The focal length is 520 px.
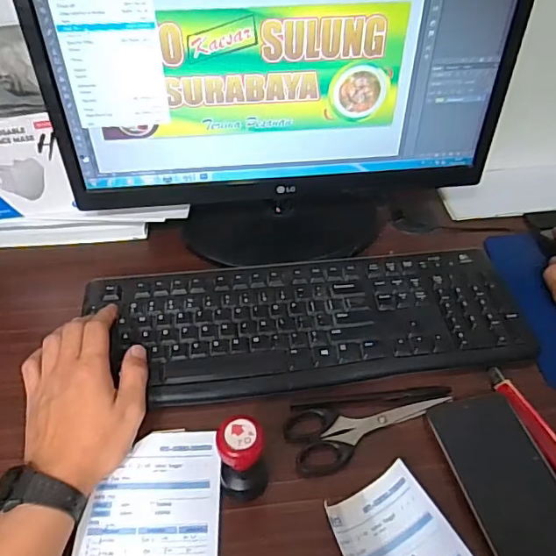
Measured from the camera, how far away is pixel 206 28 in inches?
17.51

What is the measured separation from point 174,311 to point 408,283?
246 mm

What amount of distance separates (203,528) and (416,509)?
16.3cm

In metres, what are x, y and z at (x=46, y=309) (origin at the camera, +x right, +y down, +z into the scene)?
(-0.251, 0.034, 0.568)

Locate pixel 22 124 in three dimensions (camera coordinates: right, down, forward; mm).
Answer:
(-248, -149, 506)

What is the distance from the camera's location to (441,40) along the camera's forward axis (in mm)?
474

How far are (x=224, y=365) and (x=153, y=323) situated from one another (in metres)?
0.09

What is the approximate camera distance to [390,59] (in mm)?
481

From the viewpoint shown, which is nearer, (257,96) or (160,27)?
(160,27)

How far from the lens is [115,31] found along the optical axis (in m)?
0.44

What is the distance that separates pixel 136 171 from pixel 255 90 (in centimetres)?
14.5

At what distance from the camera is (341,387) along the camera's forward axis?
48.0cm

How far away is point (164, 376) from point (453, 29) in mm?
407

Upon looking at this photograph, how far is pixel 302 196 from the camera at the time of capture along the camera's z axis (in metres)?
0.65

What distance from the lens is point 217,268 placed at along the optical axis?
581 millimetres

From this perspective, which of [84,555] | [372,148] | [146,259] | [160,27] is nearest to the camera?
[84,555]

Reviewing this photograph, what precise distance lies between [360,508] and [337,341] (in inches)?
5.90

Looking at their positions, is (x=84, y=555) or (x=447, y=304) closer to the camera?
(x=84, y=555)

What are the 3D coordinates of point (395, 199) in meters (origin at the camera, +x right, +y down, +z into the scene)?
(0.148, -0.099, 0.658)

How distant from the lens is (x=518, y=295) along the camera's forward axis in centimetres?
56.9

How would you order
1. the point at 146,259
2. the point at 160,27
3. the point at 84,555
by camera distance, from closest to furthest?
the point at 84,555
the point at 160,27
the point at 146,259

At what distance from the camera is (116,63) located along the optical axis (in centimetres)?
45.5
